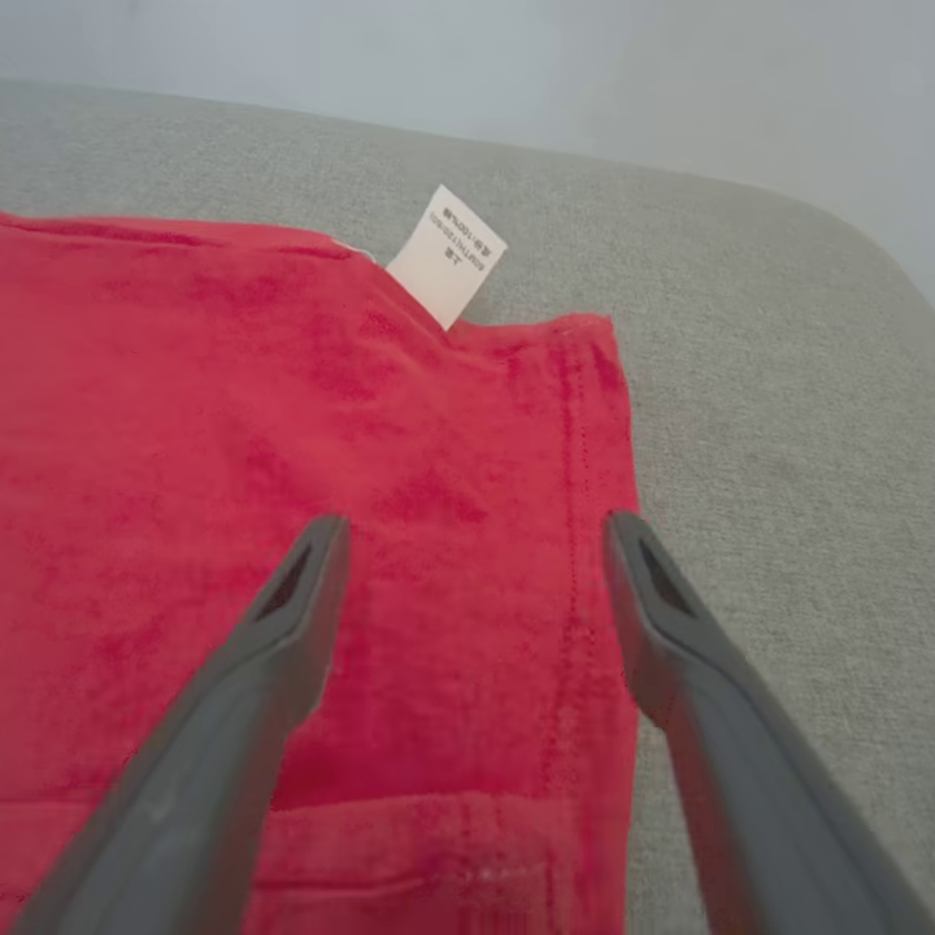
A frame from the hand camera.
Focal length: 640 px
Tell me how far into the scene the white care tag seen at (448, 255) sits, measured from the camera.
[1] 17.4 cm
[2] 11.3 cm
[1] 17.4 cm
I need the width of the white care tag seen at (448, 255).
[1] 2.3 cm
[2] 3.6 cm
[1] 2.3 cm
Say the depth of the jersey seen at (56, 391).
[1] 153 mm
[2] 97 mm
[1] 153 mm
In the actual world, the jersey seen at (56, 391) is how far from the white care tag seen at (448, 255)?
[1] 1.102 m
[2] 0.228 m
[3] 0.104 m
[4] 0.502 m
[3] 0.104 m
